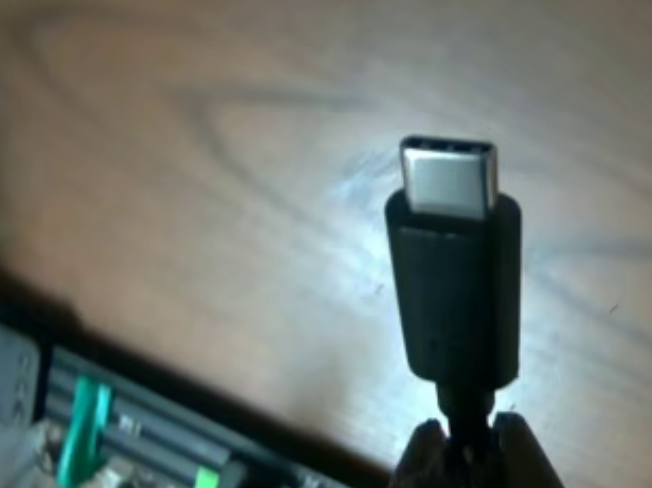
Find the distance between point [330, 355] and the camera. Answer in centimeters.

39.4 cm.

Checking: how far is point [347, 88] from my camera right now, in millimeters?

Depth: 339 mm.

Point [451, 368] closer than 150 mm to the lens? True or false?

True

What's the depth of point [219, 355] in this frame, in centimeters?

Around 42.6 cm.

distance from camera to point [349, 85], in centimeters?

The camera is 33.8 cm from point [349, 85].

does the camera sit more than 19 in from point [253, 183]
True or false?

False

